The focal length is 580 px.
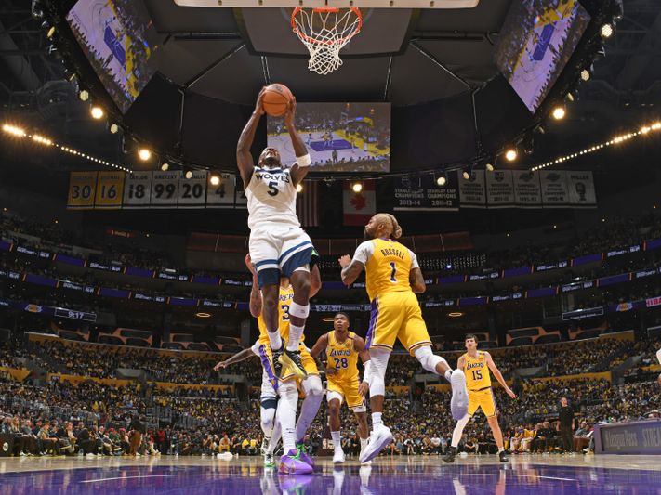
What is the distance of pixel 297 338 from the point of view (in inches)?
203

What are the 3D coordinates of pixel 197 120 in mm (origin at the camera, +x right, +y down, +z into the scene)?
(-3821, -3660, 16582)

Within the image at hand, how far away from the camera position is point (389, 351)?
567cm

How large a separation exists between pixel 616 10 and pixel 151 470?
11.1 meters

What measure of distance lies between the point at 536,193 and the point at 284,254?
92.7 ft

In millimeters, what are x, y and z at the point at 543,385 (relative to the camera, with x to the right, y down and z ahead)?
(12028, 7828, 32744)

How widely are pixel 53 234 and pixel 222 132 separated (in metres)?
24.9

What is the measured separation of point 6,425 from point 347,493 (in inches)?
667

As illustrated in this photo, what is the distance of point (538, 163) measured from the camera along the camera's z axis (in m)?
33.0

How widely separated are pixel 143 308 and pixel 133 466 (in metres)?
35.6

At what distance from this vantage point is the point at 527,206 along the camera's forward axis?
98.9 ft

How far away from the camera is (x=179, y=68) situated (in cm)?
1593

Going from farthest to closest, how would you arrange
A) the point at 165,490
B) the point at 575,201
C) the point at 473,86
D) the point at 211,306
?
the point at 211,306
the point at 575,201
the point at 473,86
the point at 165,490

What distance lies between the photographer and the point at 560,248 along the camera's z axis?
38.8 meters

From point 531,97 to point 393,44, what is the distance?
366cm

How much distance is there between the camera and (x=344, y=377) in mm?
8814

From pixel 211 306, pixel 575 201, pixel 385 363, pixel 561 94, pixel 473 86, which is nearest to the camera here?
pixel 385 363

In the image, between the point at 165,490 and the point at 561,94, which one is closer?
the point at 165,490

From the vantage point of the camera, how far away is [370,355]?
18.6 feet

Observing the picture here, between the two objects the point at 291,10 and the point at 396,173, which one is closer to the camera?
the point at 291,10

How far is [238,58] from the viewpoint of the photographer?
616 inches

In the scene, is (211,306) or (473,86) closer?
(473,86)

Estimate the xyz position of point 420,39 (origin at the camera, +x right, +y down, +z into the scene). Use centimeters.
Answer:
(233, -539, 1498)
